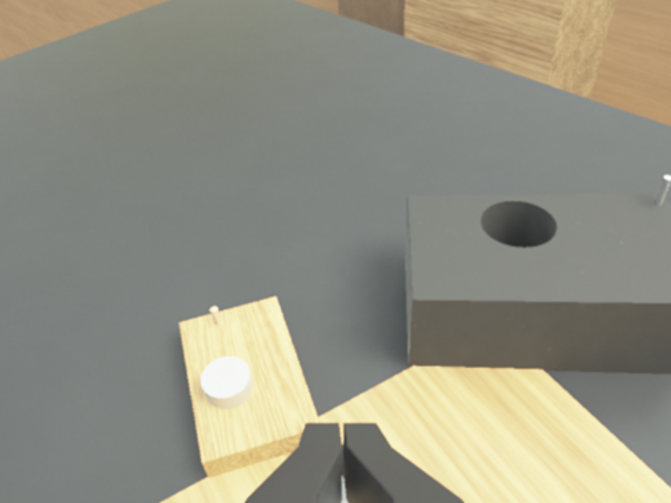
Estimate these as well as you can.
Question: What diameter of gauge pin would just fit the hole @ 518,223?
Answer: 1.9 inches

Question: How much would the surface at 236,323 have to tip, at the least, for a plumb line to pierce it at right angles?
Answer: 0°

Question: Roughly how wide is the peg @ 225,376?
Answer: 1.2 inches

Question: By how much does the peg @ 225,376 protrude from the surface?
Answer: 0.5 inches

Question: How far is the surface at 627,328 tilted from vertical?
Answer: 0°

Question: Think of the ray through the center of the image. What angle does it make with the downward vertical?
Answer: 47°

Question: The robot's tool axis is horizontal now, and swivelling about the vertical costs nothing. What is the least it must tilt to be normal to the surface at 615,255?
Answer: 90°

